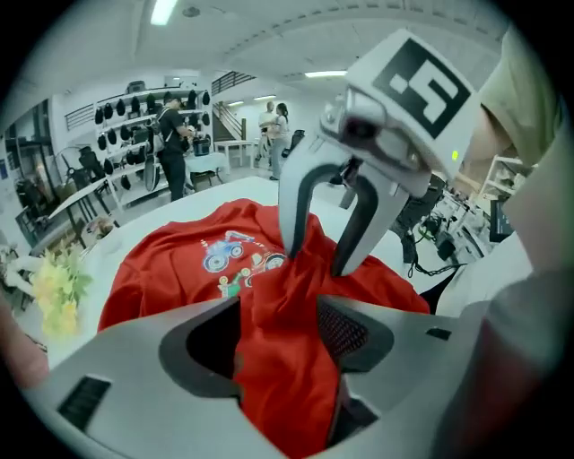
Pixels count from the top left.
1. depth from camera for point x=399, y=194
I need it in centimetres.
10.4 cm
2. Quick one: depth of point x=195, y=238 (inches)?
9.5 in
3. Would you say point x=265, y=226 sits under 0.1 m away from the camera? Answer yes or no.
no
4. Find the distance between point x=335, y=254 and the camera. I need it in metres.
0.134 m
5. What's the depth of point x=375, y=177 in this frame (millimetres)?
105 mm
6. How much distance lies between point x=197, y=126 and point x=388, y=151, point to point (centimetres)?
319.2 cm
